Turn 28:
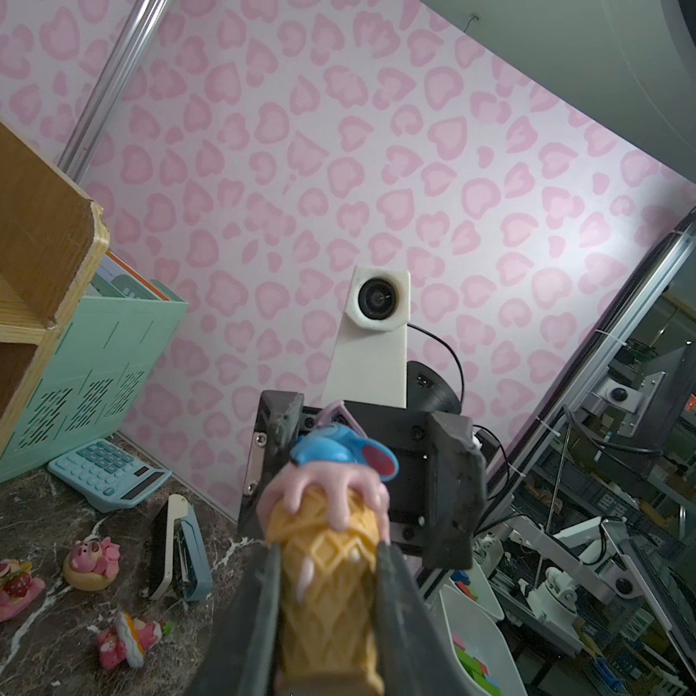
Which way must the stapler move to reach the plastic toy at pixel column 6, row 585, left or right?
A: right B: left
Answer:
B
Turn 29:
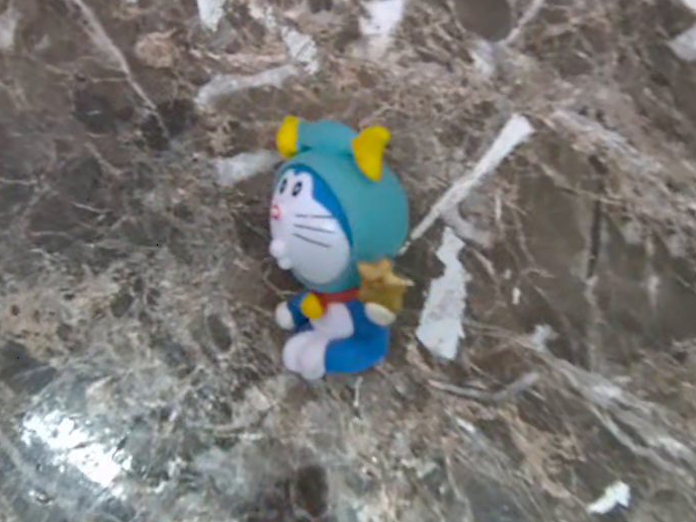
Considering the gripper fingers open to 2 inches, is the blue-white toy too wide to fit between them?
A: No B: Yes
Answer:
A
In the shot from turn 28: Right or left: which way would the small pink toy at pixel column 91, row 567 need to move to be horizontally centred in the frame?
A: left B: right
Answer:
B
